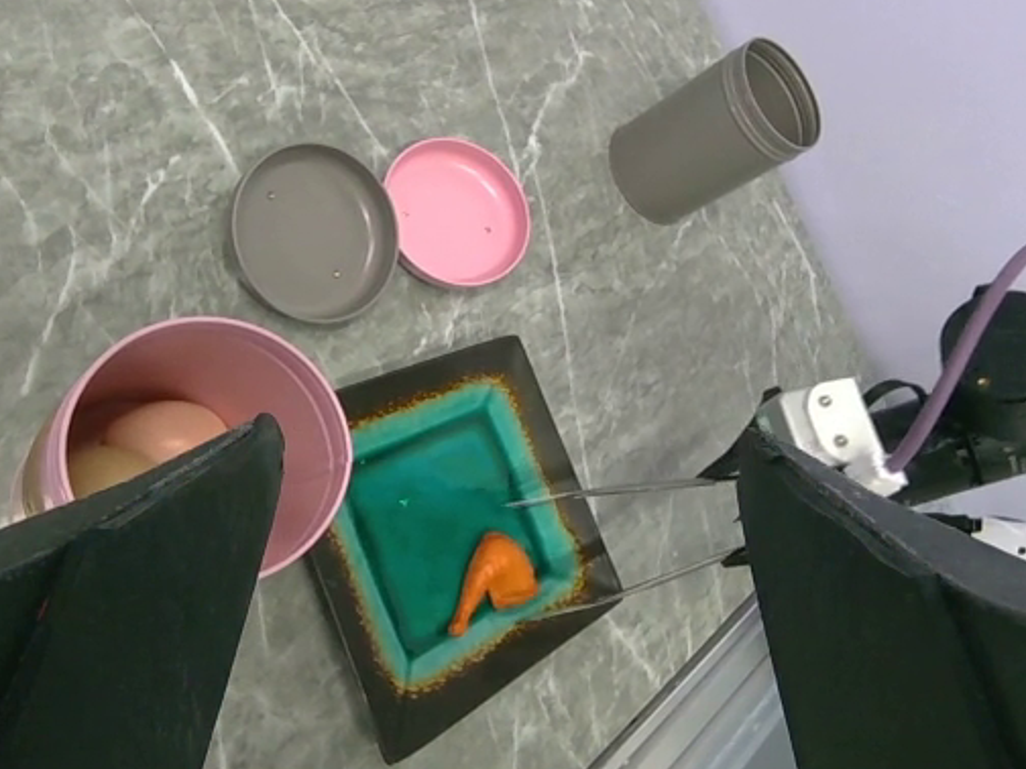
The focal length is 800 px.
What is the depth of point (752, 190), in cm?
87.9
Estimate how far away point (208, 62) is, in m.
0.513
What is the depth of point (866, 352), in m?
0.938
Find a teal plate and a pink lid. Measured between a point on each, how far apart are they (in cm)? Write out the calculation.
Teal plate: at (452, 434), depth ~ 53.4 cm
Pink lid: at (463, 206), depth ~ 60.0 cm
Difference in the image plane ~ 16.4 cm
Depth difference = 60.0 - 53.4 = 6.6 cm
Total distance = sqrt(difference in the image plane**2 + depth difference**2) = sqrt(16.4**2 + 6.6**2) = 17.7 cm
